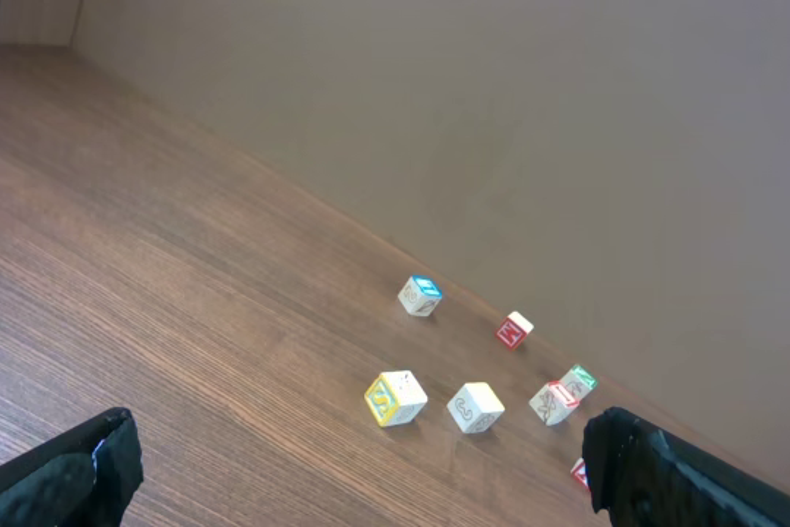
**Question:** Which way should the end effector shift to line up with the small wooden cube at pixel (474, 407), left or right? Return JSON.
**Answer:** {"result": "right"}

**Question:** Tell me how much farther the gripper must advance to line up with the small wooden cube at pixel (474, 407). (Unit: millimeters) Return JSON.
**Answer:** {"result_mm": 224}

